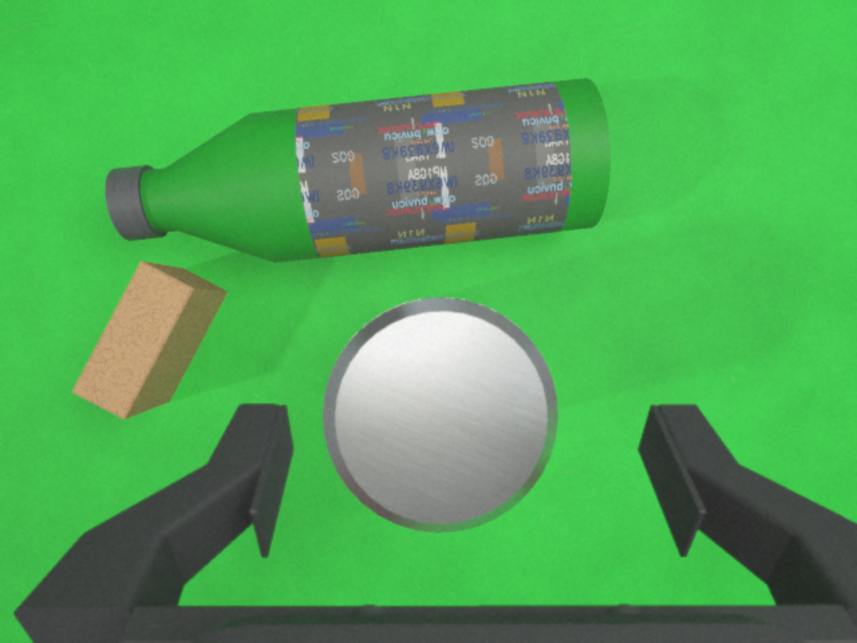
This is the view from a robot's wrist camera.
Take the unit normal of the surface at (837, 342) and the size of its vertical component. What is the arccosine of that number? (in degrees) 0
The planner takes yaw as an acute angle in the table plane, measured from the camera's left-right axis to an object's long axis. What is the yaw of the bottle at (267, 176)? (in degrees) 6
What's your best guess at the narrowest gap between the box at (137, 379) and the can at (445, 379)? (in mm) 69
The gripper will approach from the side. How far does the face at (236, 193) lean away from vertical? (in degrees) 62
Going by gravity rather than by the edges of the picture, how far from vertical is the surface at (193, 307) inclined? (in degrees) 0
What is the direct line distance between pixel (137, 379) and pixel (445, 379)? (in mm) 141
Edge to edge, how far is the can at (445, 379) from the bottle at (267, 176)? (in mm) 23
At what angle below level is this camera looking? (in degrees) 88
